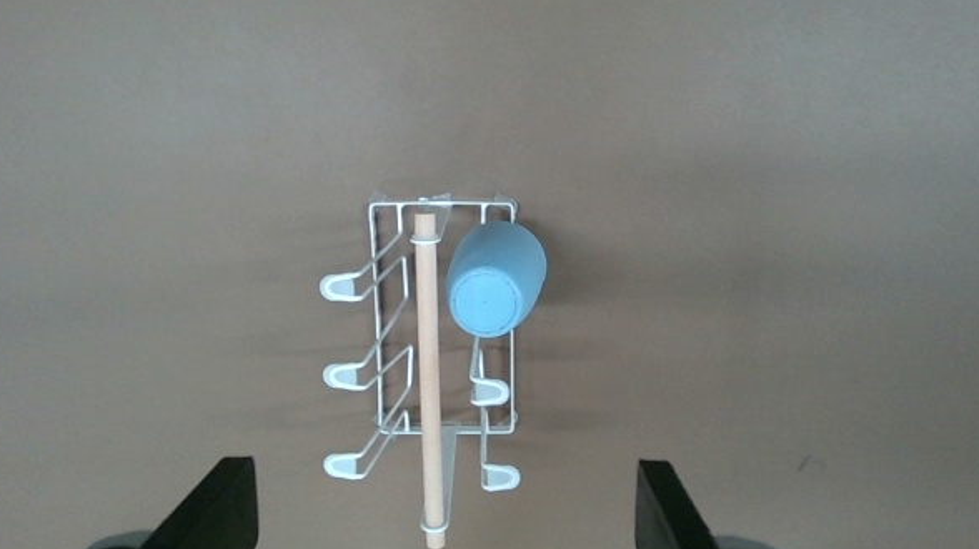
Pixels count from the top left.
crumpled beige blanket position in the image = Crumpled beige blanket not visible
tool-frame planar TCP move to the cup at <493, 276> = Right by 0.6 inches and up by 0.9 inches
